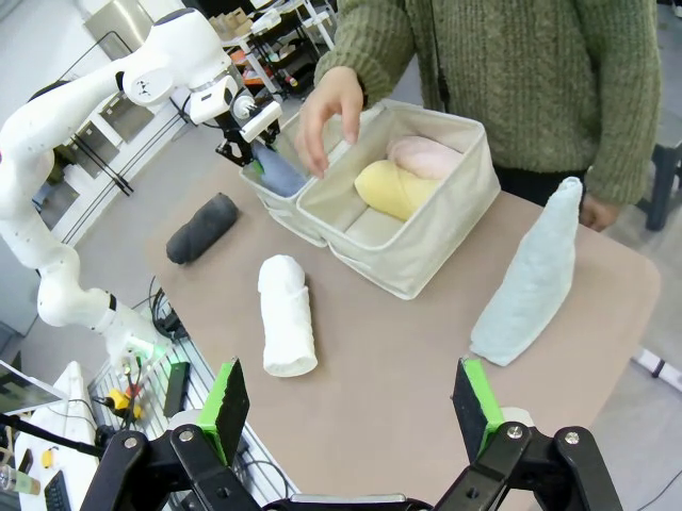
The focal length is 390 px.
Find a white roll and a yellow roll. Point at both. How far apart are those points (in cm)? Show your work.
White roll: at (285, 302), depth ≈ 62.6 cm
Yellow roll: at (391, 191), depth ≈ 67.1 cm
Gap across the image ≈ 26.4 cm
Depth gap = 67.1 - 62.6 = 4.5 cm
Straight-line distance = √(gap across the image² + depth gap²) = √(26.4² + 4.5²) = 26.8 cm
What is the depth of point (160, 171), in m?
3.634
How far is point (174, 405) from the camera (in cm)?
87.5
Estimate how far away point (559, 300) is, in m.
0.475
